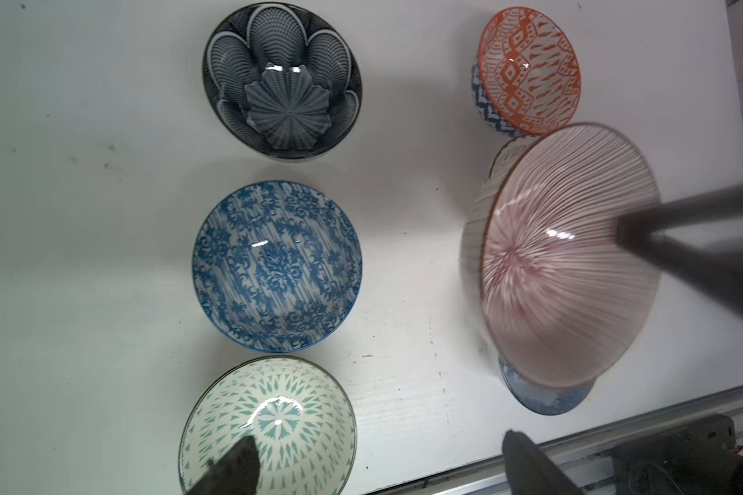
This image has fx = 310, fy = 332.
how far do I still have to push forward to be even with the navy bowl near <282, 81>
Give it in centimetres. 25.0 cm.
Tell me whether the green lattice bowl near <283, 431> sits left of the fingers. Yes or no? Yes.
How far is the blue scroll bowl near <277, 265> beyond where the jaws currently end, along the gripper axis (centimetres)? 18.1 cm.
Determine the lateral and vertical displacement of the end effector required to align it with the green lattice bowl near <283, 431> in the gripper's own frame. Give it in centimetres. Left 8.8 cm / down 14.5 cm.
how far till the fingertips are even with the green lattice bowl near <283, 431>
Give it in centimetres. 11.7 cm.
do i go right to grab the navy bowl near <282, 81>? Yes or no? No.
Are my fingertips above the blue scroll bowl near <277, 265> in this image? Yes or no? No.
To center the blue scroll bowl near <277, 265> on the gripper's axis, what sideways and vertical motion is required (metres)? Left 0.094 m / down 0.029 m.
